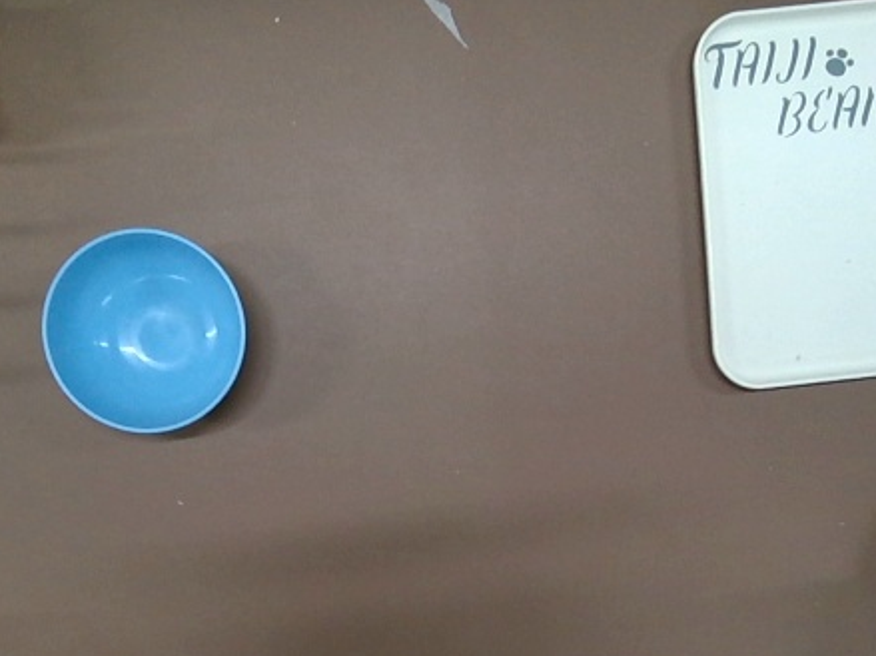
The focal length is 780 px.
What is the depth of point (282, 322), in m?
0.563
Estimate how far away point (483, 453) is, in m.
0.573
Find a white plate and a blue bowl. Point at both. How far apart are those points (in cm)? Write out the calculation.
White plate: at (869, 132), depth ≈ 55.2 cm
Blue bowl: at (142, 312), depth ≈ 54.7 cm
Gap in the image plane ≈ 53.6 cm
Depth gap = 55.2 - 54.7 = 0.5 cm
Total distance = sqrt(gap in the image plane^2 + depth gap^2) = sqrt(53.6^2 + 0.5^2) = 53.6 cm
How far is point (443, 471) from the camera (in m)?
0.574
